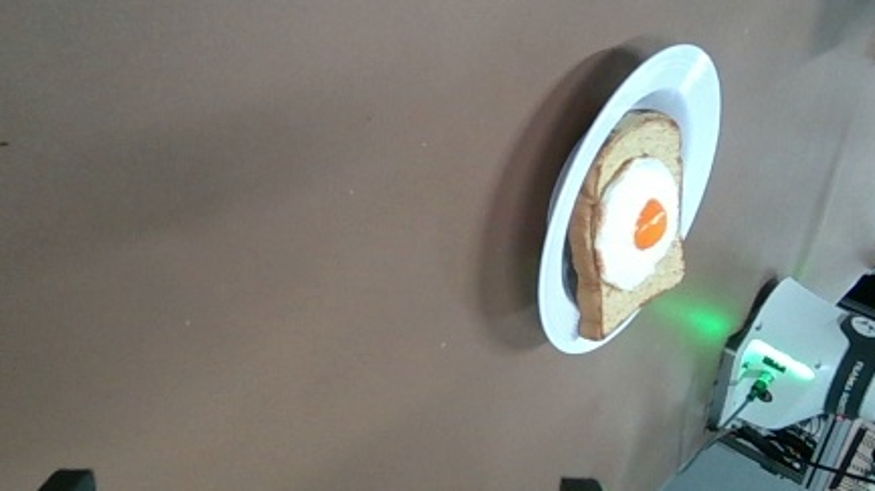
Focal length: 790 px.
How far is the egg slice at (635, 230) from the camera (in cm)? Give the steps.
Actual size ≈ 9.0 cm
Edges: (626, 290), (647, 158)
Size in the image = √((647 - 626)² + (290 - 158)²) = 134 px
Depth = focal length · actual size / size in the image = 790 · 9.0 / 134 = 53.1 cm
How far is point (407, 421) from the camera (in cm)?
48.2
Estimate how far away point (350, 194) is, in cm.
37.0
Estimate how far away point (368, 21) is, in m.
0.337
